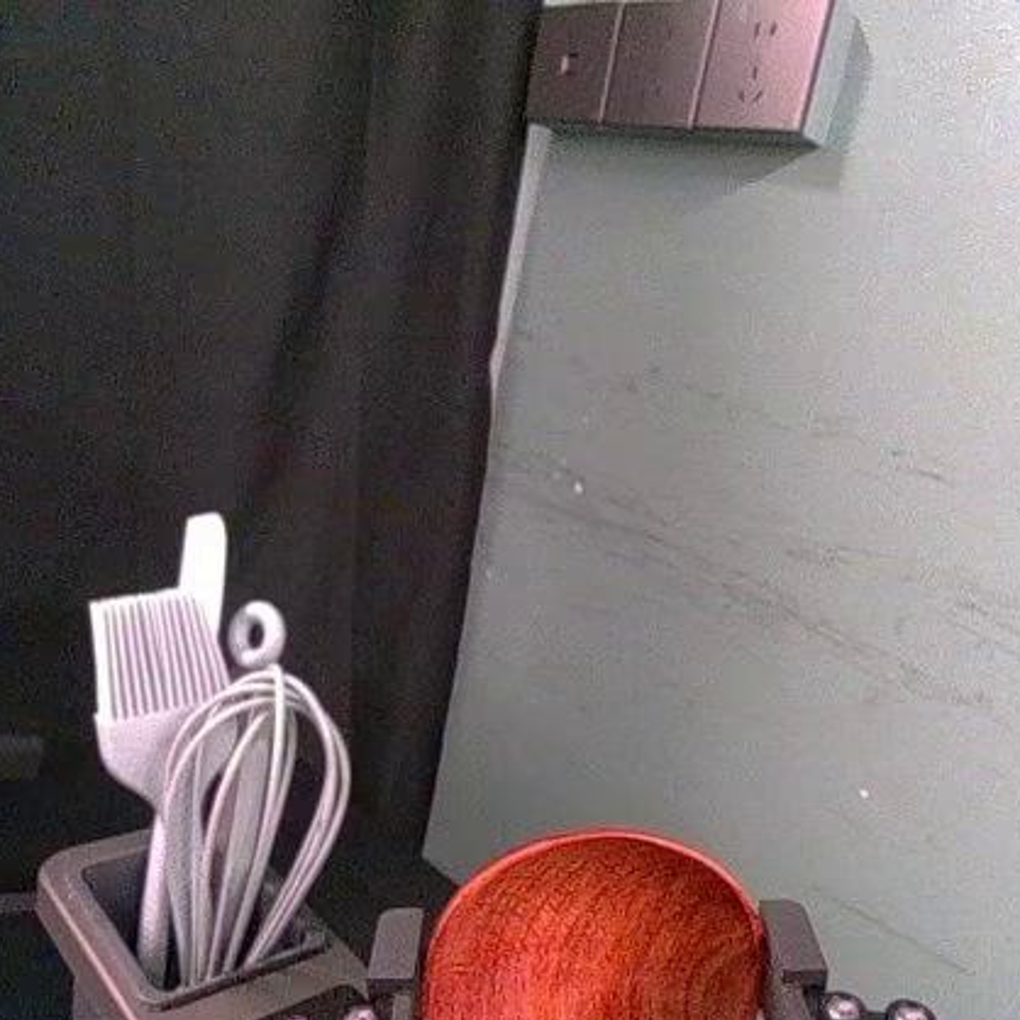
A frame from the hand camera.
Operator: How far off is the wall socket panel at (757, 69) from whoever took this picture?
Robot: Around 26.4 inches.
